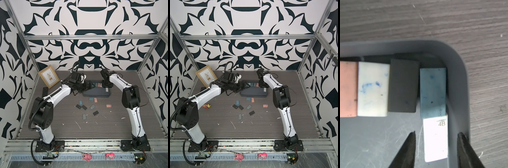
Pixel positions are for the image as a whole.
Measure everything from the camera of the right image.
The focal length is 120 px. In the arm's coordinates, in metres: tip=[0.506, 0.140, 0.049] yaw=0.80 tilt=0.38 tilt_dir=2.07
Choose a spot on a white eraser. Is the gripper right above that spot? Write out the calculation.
White eraser: pixel (435, 139)
Where the gripper would land: (438, 125)
Gap right in the image ≈ -0.003 m
Gap up in the image ≈ -0.014 m
Image right, in the arm's axes = (cos(yaw), sin(yaw)) = (cos(0.80), sin(0.80)) = (0.697, 0.717)
Image up, in the arm's axes = (-sin(yaw), cos(yaw)) = (-0.717, 0.697)
Move = gap right · image right + gap up · image up = -0.003 · (0.697, 0.717) + (-0.014) · (-0.717, 0.697) = (0.008, -0.012) m
New position = tip + move = (0.506, 0.140) + (0.008, -0.012) = (0.514, 0.128) m
Length of the move = √(0.008² + (-0.012)²) = 0.014 m
Lined up (within 0.02 m)? 0.014 < 0.02, so yes
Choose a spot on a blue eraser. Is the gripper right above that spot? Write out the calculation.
Blue eraser: pixel (433, 90)
Where the gripper would land: (438, 125)
Gap right in the image ≈ -0.005 m
Gap up in the image ≈ 0.033 m
Image right, in the arm's axes = (cos(yaw), sin(yaw)) = (cos(0.80), sin(0.80)) = (0.697, 0.717)
Image up, in the arm's axes = (-sin(yaw), cos(yaw)) = (-0.717, 0.697)
Move = gap right · image right + gap up · image up = -0.005 · (0.697, 0.717) + 0.033 · (-0.717, 0.697) = (-0.027, 0.019) m
New position = tip + move = (0.506, 0.140) + (-0.027, 0.019) = (0.479, 0.159) m
Length of the move = √((-0.027)² + 0.019²) = 0.033 m
Lined up (within 0.02 m)? 0.033 ≥ 0.02, so no
